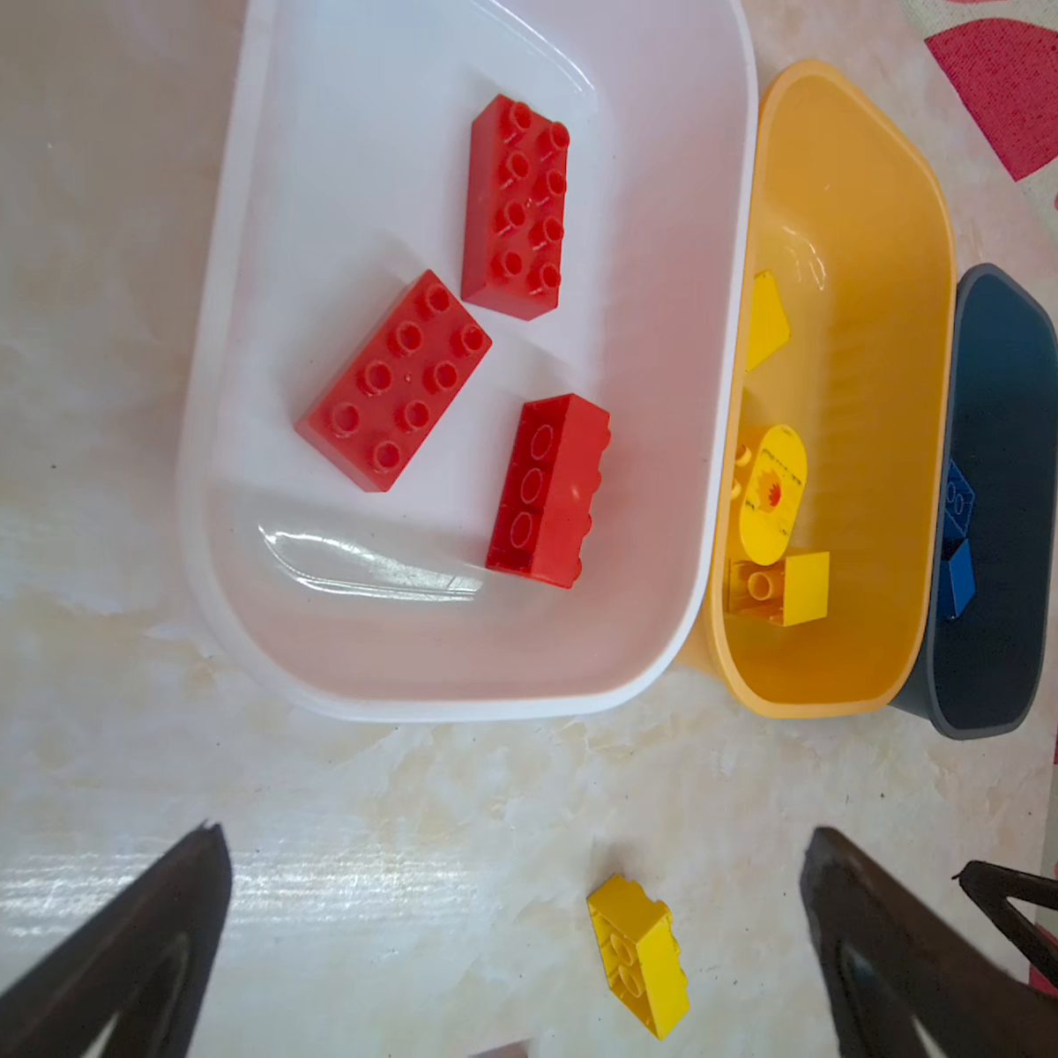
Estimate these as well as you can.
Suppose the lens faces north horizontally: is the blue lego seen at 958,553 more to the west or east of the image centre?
east
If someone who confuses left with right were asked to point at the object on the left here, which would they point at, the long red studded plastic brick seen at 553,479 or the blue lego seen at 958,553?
the blue lego
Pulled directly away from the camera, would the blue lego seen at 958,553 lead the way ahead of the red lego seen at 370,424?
yes
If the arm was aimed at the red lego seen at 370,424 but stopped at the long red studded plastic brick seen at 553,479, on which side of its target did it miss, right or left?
right
